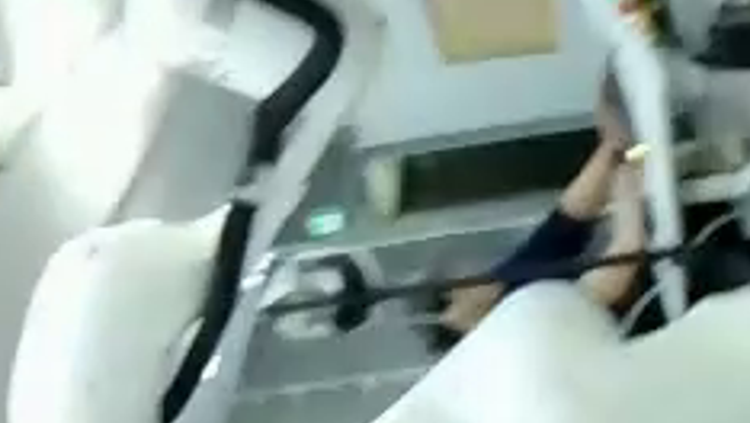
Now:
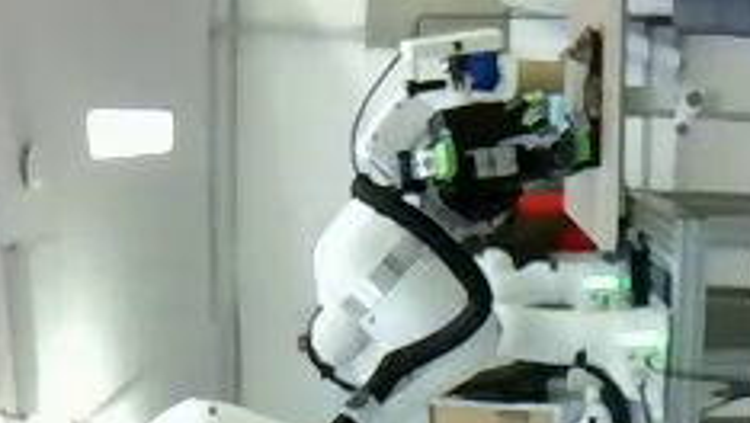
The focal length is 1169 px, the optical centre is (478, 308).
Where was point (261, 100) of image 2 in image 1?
out of view
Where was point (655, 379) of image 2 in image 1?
out of view
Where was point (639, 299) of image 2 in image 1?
out of view
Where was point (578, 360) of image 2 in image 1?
out of view
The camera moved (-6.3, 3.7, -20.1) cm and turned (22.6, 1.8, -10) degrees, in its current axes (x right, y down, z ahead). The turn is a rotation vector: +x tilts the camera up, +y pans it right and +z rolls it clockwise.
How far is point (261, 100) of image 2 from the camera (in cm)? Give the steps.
Same point in image 1: out of view, so can't triangulate
Depth by eye: about 593.6 cm
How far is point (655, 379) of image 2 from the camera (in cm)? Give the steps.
Same point in image 1: out of view, so can't triangulate
Depth by eye: about 241.2 cm
